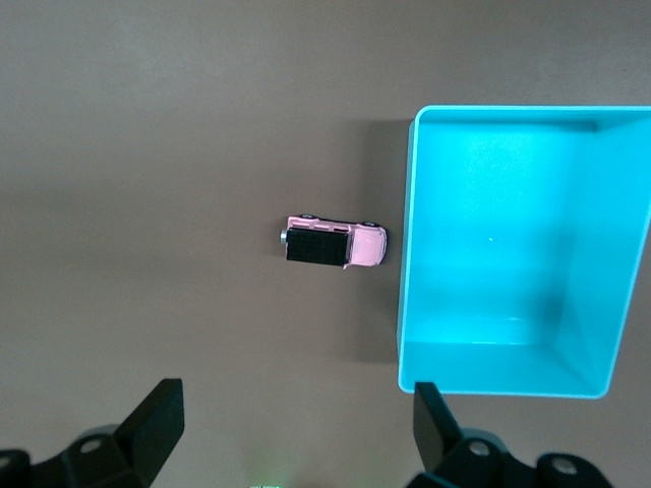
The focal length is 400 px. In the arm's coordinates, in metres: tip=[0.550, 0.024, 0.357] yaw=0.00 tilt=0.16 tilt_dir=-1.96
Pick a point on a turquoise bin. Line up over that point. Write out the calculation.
Turquoise bin: at (527, 198)
Where the gripper would land: (332, 225)
Error right in the image ≈ 0.242 m
Error up in the image ≈ 0.027 m
Image right, in the arm's axes = (cos(yaw), sin(yaw)) = (cos(0.00), sin(0.00)) = (1.000, 0.000)
Image up, in the arm's axes = (-sin(yaw), cos(yaw)) = (0.000, 1.000)
Move = error right × image right + error up × image up = 0.242 × (1.000, 0.000) + 0.027 × (0.000, 1.000) = (0.242, 0.027) m
Target = tip + move = (0.550, 0.024) + (0.242, 0.027) = (0.792, 0.051) m
Distance to move = √(0.242² + 0.027²) = 0.244 m
Already lined up (within 0.02 m)? 0.244 ≥ 0.02, so no
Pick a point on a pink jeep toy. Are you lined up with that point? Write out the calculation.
Pink jeep toy: at (312, 239)
Where the gripper would land: (332, 225)
Error right in the image ≈ -0.022 m
Error up in the image ≈ -0.014 m
Image right, in the arm's axes = (cos(yaw), sin(yaw)) = (cos(0.00), sin(0.00)) = (1.000, 0.000)
Image up, in the arm's axes = (-sin(yaw), cos(yaw)) = (0.000, 1.000)
Move = error right × image right + error up × image up = -0.022 × (1.000, 0.000) + (-0.014) × (0.000, 1.000) = (-0.022, -0.014) m
Target = tip + move = (0.550, 0.024) + (-0.022, -0.014) = (0.528, 0.010) m
Distance to move = √((-0.022)² + (-0.014)²) = 0.026 m
Lined up (within 0.02 m)? 0.026 ≥ 0.02, so no
